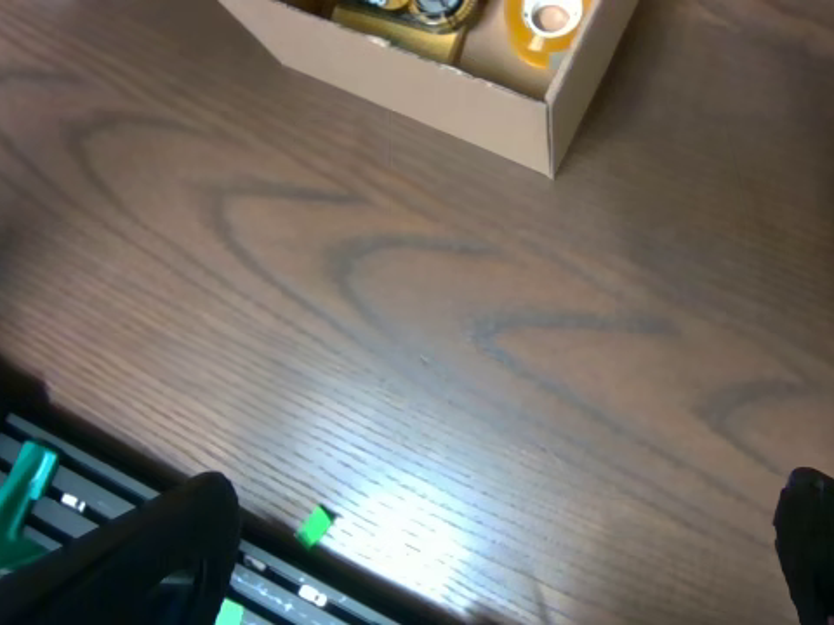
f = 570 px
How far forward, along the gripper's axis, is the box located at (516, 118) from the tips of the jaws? 8.2 inches
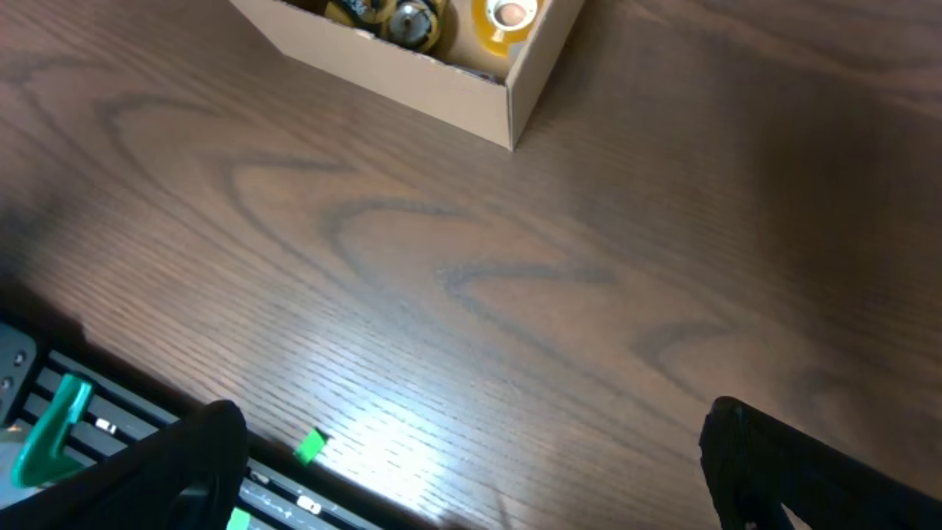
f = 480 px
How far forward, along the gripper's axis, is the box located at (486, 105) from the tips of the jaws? 8.3 inches
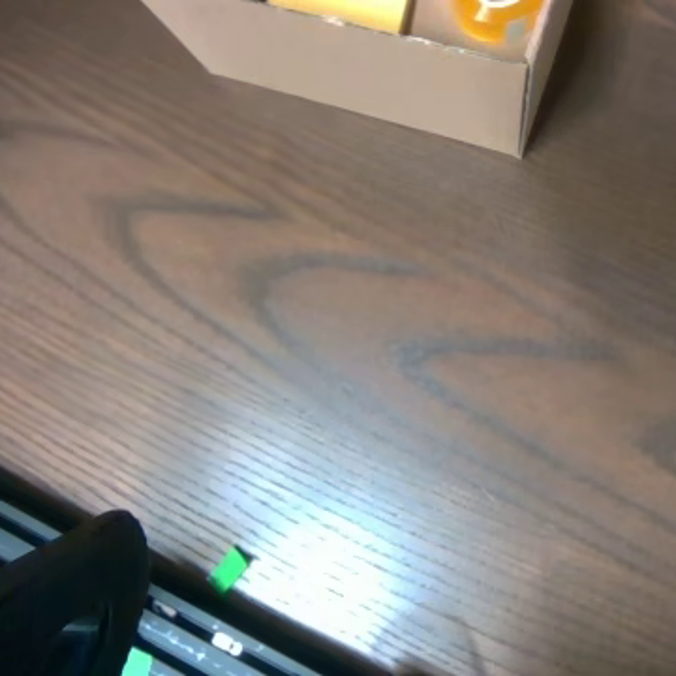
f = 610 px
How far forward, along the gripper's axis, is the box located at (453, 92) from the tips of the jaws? 8.9 inches
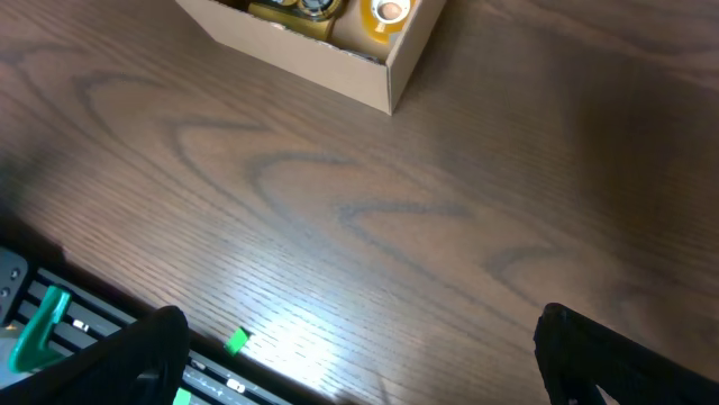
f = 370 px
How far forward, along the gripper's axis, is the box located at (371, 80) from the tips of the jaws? 8.3 inches
